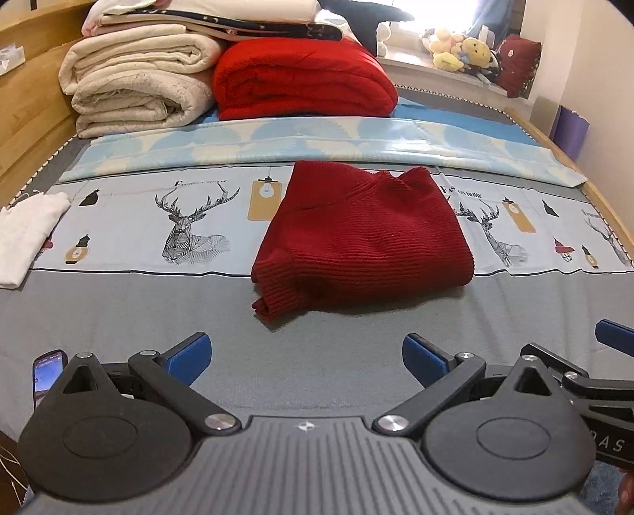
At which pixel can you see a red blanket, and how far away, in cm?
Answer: [300, 79], 76.6 cm
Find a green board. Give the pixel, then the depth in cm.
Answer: Not in view.
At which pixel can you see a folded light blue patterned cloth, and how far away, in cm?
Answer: [317, 146], 73.0 cm
